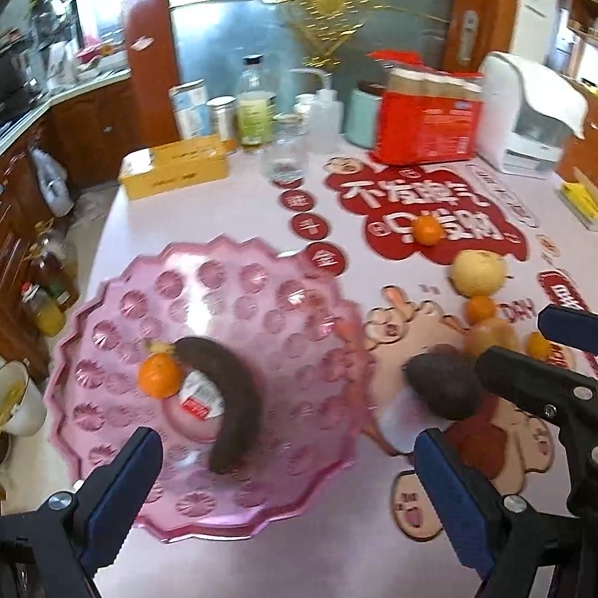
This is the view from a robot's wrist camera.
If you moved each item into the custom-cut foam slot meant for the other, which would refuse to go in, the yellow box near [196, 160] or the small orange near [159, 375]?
the yellow box
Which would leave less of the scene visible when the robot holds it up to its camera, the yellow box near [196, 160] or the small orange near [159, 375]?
the yellow box
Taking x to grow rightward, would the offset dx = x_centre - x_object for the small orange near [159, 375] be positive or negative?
positive
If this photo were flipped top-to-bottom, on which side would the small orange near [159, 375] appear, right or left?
left
